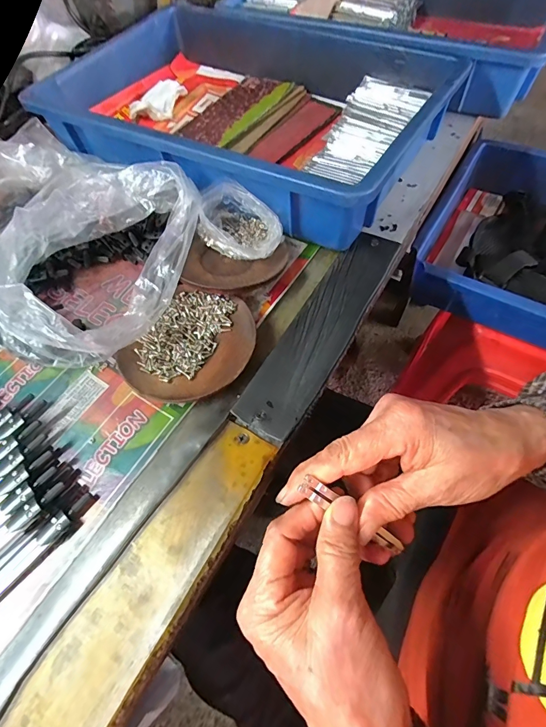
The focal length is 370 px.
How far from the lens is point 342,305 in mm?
334

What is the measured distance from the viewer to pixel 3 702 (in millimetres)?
215

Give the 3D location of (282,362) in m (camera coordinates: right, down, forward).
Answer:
(0.008, -0.001, 0.307)

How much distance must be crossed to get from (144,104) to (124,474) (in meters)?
0.470

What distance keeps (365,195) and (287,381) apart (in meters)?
0.157

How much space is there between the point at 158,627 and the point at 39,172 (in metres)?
0.430

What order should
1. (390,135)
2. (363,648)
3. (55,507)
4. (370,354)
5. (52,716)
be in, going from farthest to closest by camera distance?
1. (370,354)
2. (390,135)
3. (55,507)
4. (52,716)
5. (363,648)

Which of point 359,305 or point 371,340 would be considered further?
point 371,340

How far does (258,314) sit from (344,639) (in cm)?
24.2

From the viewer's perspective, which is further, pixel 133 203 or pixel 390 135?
pixel 390 135

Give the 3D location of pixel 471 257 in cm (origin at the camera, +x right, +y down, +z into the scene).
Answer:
(26.0, -13.9, 48.8)

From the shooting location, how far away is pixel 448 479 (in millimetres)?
204

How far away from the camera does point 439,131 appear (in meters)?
0.457

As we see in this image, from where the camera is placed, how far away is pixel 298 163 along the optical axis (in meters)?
0.438

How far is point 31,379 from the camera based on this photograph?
325 mm

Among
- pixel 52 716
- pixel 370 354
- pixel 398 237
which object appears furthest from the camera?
pixel 370 354

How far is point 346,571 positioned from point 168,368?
197mm

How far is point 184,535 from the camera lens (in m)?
0.253

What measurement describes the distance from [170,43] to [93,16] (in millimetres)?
147

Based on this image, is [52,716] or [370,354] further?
[370,354]

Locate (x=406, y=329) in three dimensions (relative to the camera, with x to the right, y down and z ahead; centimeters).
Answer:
(38.7, -10.1, 108.8)

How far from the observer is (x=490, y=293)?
41.4 centimetres

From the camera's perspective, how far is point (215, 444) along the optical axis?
283mm
